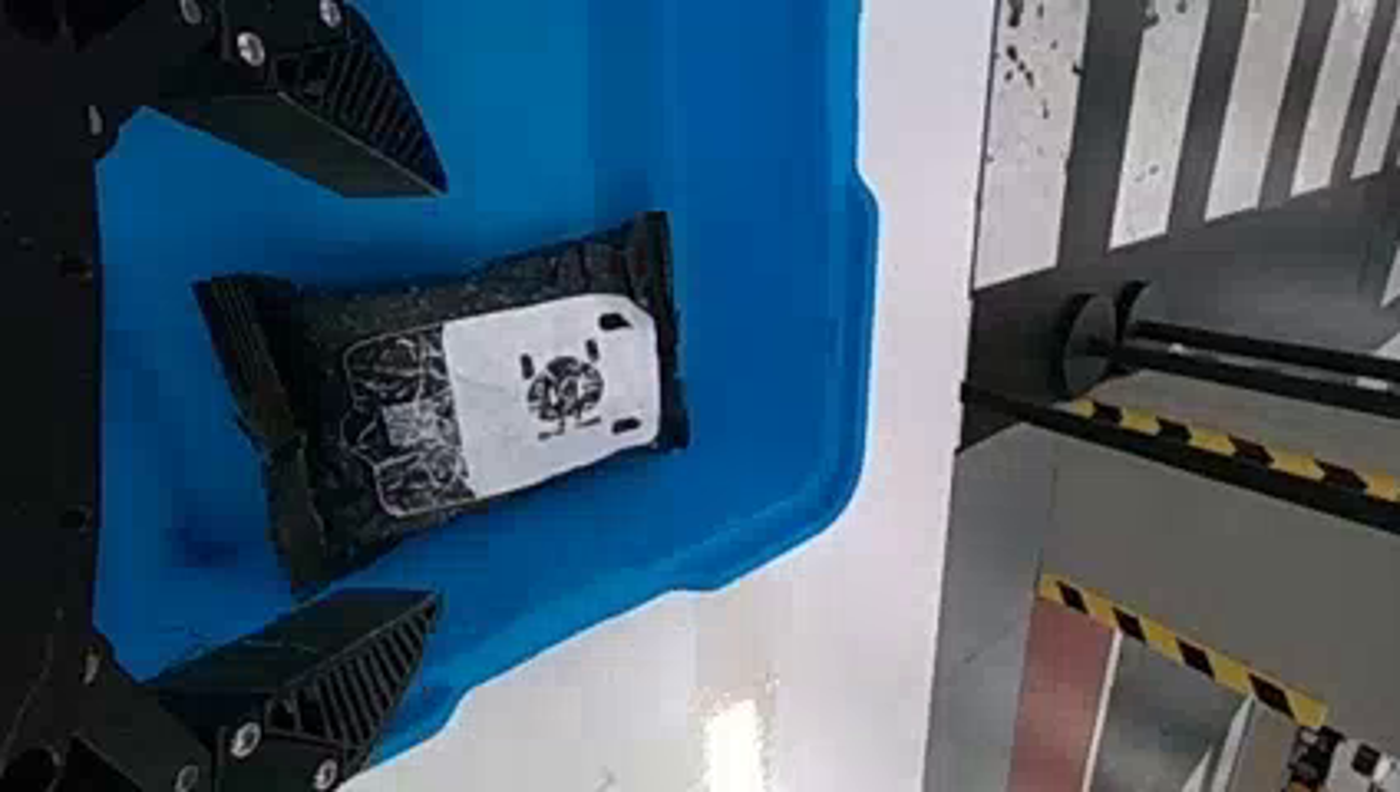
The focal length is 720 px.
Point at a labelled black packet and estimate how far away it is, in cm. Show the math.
Position in the image: (430, 394)
Edge pixels: (251, 439), (674, 307)
Apparent span = √((674 − 251)² + (439 − 307)²) = 443 px
Actual span ≈ 13.0 cm
Depth = focal length × actual span ÷ apparent span = 720 × 13.0 ÷ 443 = 21.1 cm
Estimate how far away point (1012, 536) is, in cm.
227.2
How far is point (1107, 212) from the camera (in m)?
2.116
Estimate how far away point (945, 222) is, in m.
0.386
